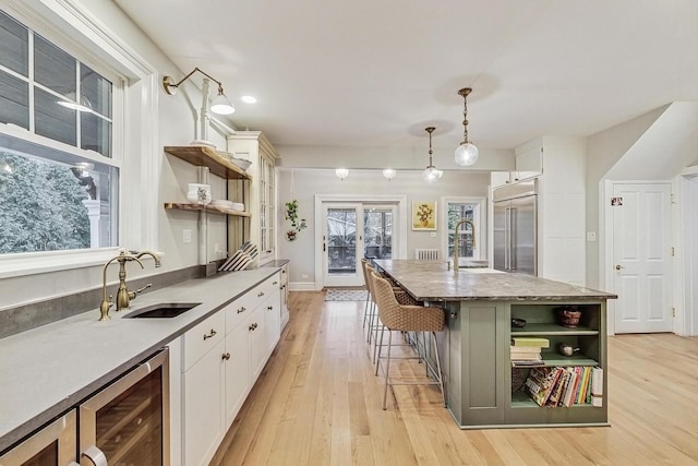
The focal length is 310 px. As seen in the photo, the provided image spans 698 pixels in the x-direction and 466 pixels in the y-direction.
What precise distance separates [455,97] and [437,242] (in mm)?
4202

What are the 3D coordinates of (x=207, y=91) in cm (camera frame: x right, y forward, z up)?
(-121, 268, 121)

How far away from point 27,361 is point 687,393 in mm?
3976

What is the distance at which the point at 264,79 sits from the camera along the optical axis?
2.60 m

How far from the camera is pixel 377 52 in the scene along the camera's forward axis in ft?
7.26

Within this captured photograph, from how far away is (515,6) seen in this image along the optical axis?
1.76 meters

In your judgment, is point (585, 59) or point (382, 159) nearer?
point (585, 59)

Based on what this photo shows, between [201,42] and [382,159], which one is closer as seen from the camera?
[201,42]

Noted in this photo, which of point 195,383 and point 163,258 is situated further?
point 163,258

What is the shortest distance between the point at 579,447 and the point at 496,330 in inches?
30.1

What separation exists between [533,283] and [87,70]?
3.20 m

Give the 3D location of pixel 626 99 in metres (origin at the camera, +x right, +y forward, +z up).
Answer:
(2.66, 3.00, 1.28)

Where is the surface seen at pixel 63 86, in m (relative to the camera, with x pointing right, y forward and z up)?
(-1.41, 1.54, 0.72)

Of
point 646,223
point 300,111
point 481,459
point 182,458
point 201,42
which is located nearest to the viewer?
point 182,458

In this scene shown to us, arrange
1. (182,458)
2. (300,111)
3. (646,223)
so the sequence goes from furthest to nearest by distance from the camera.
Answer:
(646,223) > (300,111) > (182,458)

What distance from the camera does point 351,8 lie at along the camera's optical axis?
1.77m

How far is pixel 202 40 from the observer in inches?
82.0

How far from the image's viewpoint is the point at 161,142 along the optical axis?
84.7 inches

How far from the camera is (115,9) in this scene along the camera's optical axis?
5.72 ft

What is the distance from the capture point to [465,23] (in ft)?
6.24

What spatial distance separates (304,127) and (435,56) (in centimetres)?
188

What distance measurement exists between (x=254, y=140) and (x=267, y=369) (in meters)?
2.38

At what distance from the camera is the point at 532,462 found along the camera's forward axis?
1698mm
